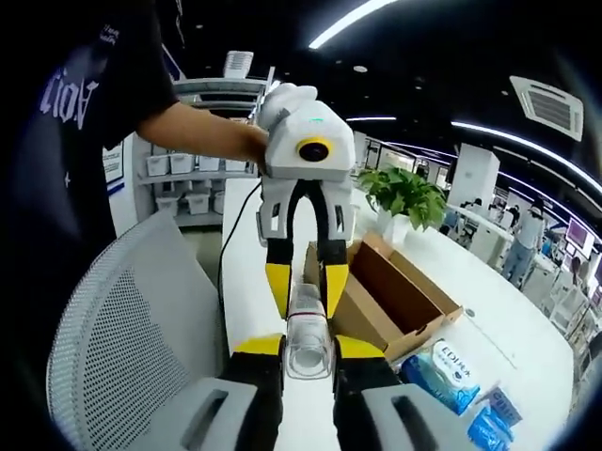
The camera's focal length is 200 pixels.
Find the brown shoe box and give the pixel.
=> (376, 296)
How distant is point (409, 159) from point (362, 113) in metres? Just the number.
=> 2.03
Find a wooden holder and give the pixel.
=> not in view
